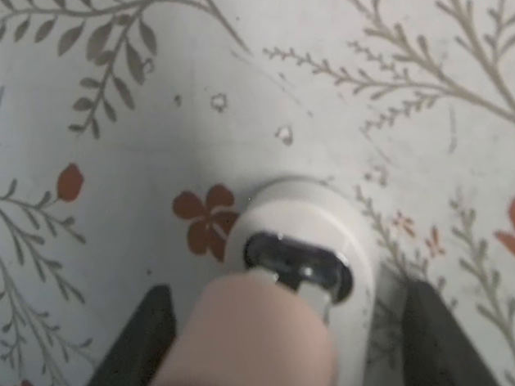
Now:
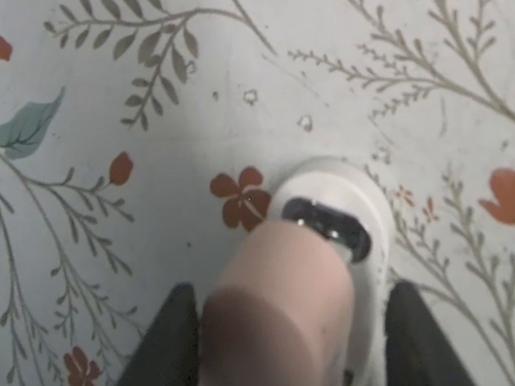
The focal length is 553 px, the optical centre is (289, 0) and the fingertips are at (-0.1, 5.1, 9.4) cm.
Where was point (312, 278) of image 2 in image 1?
[282, 350]
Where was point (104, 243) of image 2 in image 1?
[53, 266]
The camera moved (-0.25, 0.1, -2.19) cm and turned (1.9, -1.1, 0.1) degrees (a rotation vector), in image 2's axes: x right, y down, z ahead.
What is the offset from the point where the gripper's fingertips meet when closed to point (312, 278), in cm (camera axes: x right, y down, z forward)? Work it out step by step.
Same point in image 1: (282, 350)
Lens distortion: small
Without the rotation = (282, 350) rotated by (-1.9, 1.1, -0.1) degrees = (293, 376)
Parallax in y = 376 - 278 = 98 px
Pixels from centre = 376 - 0 = 376 px
Depth = (focal length · move down - pixels from centre · move ahead) / parallax = (553 · 0.1 - 376 · (-2.19)) / 98 = (55.3 - (-823.44)) / 98 = 878.74 / 98 = 9.0 cm
Right of the camera ≈ 0.4 cm
Down from the camera ≈ 4.2 cm
From the fingertips = (right, down, depth) - fingertips = (0.4, 4.2, 9.0) - (-0.1, 5.1, 9.4) = (0.5, -0.9, -0.4) cm
Would closing now pinch that exact spot? yes
